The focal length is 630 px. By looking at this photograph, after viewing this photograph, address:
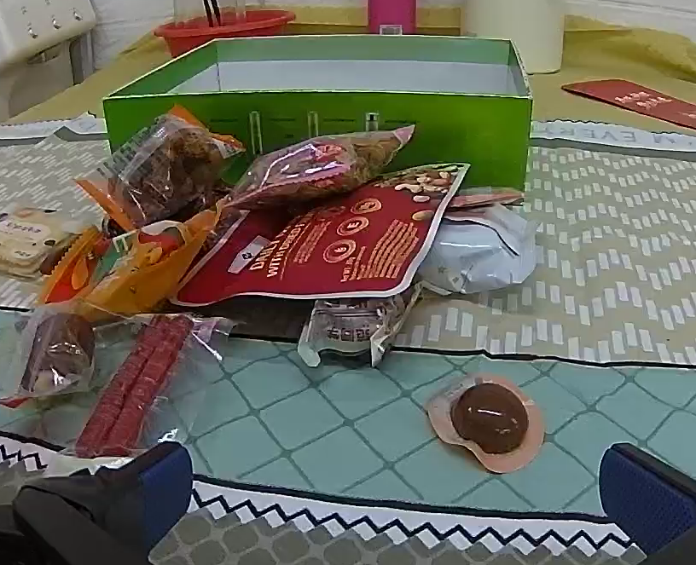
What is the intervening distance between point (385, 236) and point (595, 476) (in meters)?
0.131

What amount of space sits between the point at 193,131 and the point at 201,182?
0.093ft

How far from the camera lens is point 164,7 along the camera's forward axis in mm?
887

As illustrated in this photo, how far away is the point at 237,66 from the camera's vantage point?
57.7 centimetres

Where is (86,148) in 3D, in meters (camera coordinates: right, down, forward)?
(-0.235, -0.119, 0.529)

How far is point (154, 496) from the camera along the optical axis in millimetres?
106

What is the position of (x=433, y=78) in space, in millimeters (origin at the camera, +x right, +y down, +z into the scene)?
(75, -183, 550)

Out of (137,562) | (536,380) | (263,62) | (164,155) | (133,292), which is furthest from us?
(263,62)

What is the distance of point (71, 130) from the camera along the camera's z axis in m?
0.577

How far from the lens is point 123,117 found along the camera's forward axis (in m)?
0.400

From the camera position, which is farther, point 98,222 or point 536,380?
point 98,222

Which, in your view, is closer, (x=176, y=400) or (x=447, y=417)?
(x=447, y=417)

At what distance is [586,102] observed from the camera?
60.7 centimetres

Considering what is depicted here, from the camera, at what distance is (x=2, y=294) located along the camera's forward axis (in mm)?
320

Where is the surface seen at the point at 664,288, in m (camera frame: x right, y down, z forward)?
(0.160, 0.003, 0.296)

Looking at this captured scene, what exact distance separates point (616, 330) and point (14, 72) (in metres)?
0.857

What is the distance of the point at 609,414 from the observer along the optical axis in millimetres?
223

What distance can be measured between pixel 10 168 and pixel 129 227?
26.2cm

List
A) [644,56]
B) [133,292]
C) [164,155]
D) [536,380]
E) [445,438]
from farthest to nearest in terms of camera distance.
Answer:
[644,56]
[164,155]
[133,292]
[536,380]
[445,438]

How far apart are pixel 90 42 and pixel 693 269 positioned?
956 millimetres

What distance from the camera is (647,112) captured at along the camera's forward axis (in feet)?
1.858

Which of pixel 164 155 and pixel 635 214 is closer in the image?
pixel 164 155

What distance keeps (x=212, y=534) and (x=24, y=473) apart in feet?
0.265
